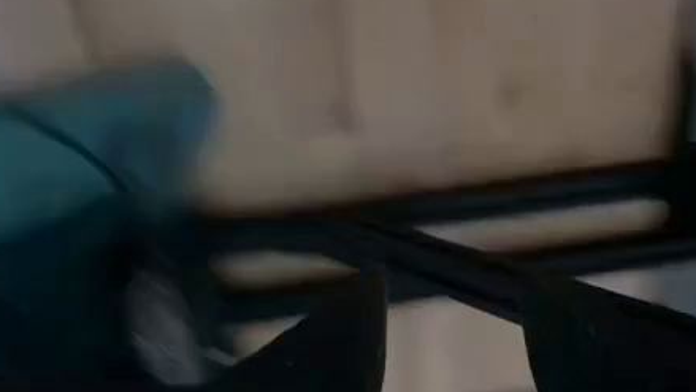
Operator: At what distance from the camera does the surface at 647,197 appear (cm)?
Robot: around 30.9cm
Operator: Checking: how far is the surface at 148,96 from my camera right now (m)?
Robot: around 0.295m
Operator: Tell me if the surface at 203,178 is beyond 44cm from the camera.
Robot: no
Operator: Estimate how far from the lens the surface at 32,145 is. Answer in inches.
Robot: around 11.7in
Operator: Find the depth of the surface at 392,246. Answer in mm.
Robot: around 269mm
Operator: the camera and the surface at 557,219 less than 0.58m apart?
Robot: yes
